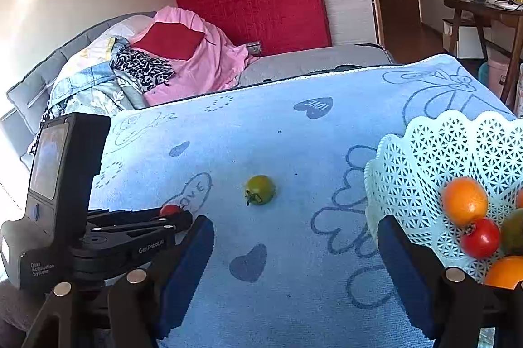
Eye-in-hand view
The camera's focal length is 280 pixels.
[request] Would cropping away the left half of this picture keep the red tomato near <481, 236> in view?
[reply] yes
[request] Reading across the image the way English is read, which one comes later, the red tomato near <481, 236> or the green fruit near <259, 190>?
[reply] the red tomato
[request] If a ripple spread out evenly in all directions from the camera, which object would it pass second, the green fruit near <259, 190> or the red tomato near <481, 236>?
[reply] the green fruit
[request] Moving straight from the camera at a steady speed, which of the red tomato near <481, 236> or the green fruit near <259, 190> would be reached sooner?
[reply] the red tomato
